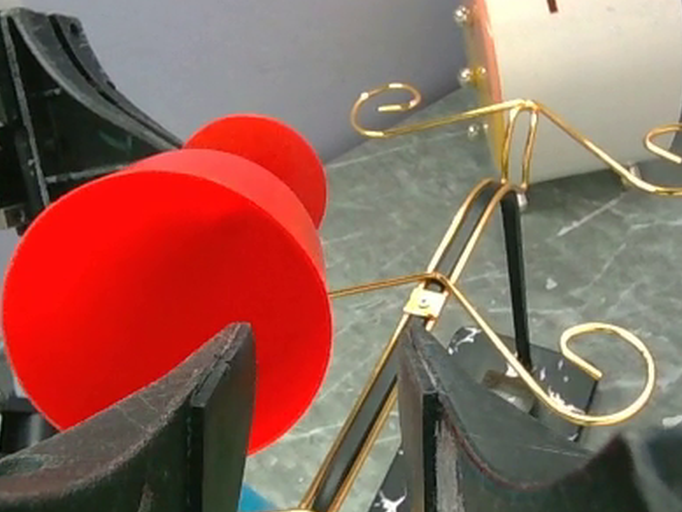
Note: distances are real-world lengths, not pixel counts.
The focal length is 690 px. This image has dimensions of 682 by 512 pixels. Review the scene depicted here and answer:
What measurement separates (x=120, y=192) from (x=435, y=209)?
2.163 ft

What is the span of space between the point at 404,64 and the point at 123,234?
2.554 feet

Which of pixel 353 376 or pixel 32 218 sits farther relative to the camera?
pixel 353 376

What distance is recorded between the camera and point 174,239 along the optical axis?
17.3 cm

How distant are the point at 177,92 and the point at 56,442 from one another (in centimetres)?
73.5

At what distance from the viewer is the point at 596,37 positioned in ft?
1.938

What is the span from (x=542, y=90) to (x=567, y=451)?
22.87 inches

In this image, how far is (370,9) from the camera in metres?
0.827

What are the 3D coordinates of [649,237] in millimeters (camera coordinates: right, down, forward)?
(320, -19, 707)

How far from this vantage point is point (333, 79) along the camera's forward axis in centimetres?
86.4

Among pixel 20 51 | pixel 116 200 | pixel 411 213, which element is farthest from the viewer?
pixel 411 213

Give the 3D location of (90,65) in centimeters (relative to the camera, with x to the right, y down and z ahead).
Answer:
(-12.2, -9.3, 33.7)

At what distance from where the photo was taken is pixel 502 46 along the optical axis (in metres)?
0.599

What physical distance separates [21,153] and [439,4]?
677 millimetres

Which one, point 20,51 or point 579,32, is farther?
point 579,32

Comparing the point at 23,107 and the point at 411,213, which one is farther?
the point at 411,213

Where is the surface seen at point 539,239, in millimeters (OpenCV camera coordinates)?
(214, -18, 741)

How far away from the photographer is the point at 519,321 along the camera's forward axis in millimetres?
589

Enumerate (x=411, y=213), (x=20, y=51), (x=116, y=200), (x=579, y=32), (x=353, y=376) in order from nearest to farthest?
(x=116, y=200), (x=20, y=51), (x=579, y=32), (x=353, y=376), (x=411, y=213)

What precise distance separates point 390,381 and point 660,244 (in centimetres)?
45.6

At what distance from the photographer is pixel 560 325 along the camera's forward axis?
2.205 ft

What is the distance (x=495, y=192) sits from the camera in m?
0.428

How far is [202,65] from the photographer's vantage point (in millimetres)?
770
